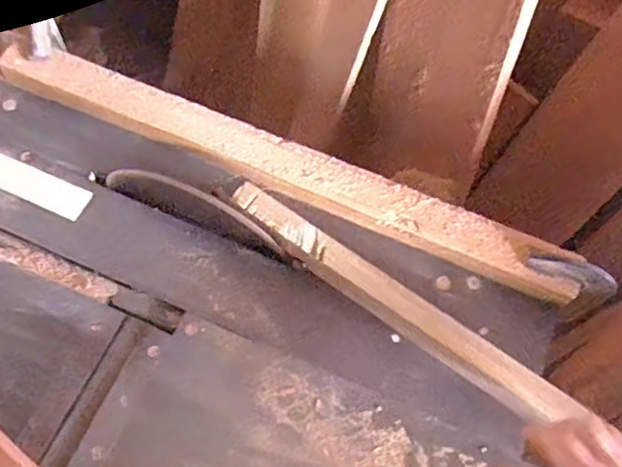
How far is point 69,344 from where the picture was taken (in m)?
0.622

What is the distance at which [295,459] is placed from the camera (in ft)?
1.874

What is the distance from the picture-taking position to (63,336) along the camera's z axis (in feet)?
2.053

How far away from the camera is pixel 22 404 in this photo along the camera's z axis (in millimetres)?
589

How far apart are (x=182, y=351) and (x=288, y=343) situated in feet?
0.369

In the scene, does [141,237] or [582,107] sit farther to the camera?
[582,107]

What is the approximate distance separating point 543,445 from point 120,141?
22.23 inches

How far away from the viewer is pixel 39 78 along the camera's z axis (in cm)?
71.0

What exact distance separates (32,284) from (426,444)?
45.5cm

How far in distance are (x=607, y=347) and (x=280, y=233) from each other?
0.660m

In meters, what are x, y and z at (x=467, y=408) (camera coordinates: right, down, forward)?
(0.161, 0.180, 0.591)

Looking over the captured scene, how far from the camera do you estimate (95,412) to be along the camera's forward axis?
0.587m

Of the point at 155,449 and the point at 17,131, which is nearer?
the point at 155,449

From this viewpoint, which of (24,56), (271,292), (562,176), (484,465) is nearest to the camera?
(484,465)

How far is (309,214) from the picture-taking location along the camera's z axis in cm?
69.1

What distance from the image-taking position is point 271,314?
0.626m

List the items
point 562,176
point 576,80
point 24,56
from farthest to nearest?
point 562,176 → point 576,80 → point 24,56

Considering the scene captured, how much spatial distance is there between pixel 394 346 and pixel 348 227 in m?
0.150

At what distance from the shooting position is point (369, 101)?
0.820m

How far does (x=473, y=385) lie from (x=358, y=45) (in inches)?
17.89

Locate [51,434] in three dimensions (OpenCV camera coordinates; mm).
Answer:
(-251, 195, 571)

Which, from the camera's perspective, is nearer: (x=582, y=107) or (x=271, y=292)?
(x=271, y=292)

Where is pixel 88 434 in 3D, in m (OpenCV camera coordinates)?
(-0.218, 0.197, 0.576)
